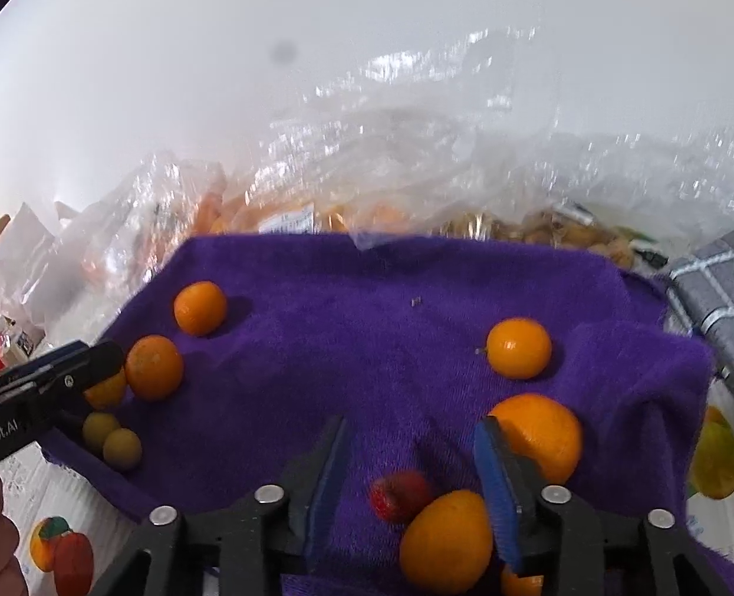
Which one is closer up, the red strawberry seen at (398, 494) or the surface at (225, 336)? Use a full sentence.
Of the red strawberry seen at (398, 494) and the surface at (225, 336), the lower depth value goes to the red strawberry seen at (398, 494).
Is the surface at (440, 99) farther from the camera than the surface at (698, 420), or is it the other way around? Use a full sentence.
Between the surface at (440, 99) and the surface at (698, 420), the one lying at greater depth is the surface at (440, 99).
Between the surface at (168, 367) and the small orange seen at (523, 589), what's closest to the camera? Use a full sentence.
Of the small orange seen at (523, 589) and the surface at (168, 367), the one nearer the lens is the small orange seen at (523, 589).
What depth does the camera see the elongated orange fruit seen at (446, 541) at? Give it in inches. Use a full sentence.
From the viewpoint of this photo, the elongated orange fruit seen at (446, 541) is 3.9 inches away.
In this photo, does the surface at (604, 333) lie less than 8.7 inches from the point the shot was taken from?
yes
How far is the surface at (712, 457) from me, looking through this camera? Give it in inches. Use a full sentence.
Relative to the camera, the surface at (712, 457) sits at a depth of 4.3 inches.
